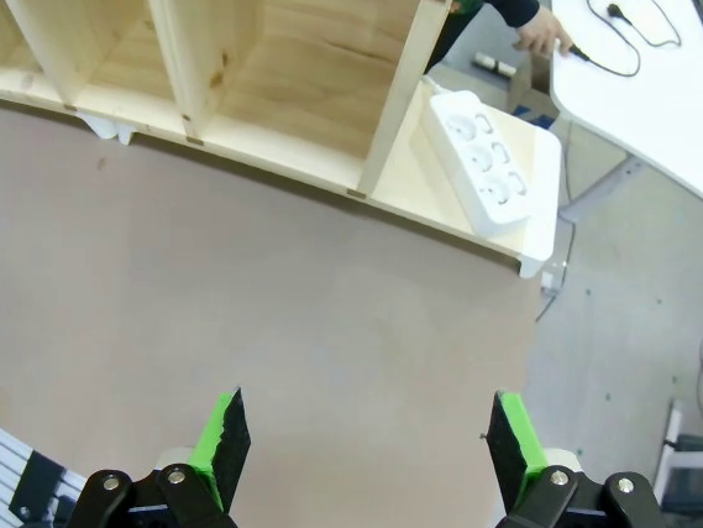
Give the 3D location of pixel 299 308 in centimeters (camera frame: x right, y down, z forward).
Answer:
(-5.7, 4.9, 49.2)

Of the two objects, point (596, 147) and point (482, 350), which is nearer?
point (482, 350)

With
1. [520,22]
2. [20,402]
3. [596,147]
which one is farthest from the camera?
[596,147]

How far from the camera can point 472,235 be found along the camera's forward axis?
1.632ft

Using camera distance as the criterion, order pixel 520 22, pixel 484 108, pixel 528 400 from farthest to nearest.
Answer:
pixel 528 400, pixel 520 22, pixel 484 108

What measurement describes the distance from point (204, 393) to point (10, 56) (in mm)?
564

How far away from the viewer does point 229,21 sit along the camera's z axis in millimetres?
407

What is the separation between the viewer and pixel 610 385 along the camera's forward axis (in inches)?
58.82

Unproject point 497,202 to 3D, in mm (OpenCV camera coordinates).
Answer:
(159, -68, 471)

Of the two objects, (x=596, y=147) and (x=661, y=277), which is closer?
(x=661, y=277)

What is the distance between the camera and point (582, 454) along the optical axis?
1.39 metres

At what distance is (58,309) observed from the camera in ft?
1.47

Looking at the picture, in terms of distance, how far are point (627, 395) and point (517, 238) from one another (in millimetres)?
1445

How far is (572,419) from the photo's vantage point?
142.6cm

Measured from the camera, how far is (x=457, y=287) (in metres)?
0.53

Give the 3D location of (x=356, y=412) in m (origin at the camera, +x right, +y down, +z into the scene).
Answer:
(0.005, 0.159, 0.466)

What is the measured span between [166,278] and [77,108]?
247mm

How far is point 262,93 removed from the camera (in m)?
0.49

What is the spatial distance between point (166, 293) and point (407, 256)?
283 mm

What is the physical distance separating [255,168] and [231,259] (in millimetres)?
120

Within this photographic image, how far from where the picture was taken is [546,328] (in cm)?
152.1

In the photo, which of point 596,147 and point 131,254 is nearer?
point 131,254

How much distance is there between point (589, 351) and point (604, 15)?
3.913ft
